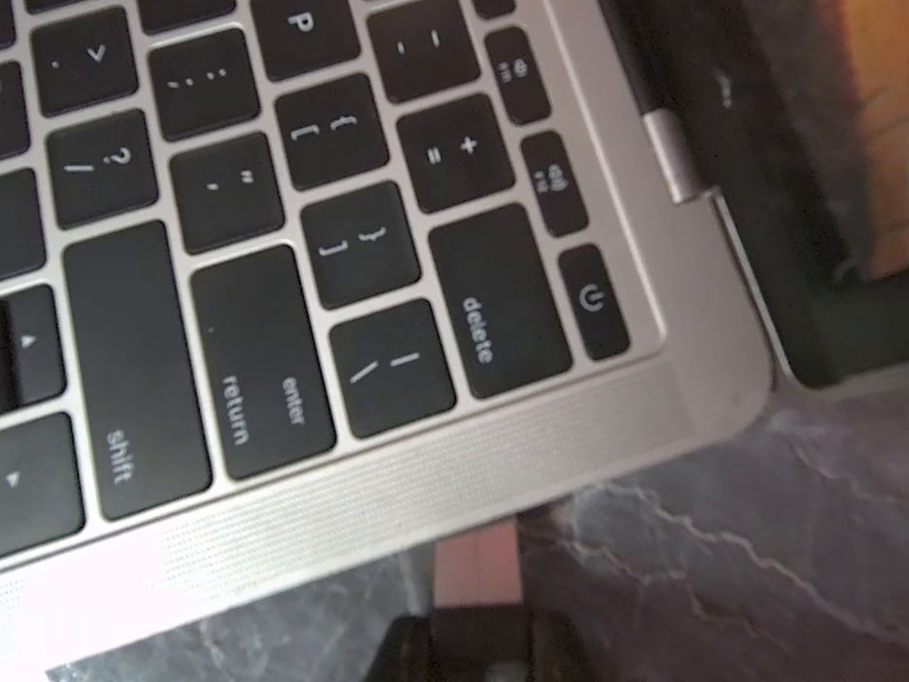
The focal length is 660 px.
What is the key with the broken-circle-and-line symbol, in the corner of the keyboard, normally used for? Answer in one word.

Power

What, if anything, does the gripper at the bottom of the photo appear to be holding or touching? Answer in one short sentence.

There is a pinkish, flat piece at the dark gripper's tip, reaching the laptop's edge, but it's unclear whether it is held or part of the gripper.

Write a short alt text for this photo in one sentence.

A close-up of the corner of a silver laptop with black keys, resting on a dark marble-patterned surface.

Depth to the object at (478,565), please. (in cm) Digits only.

9.3

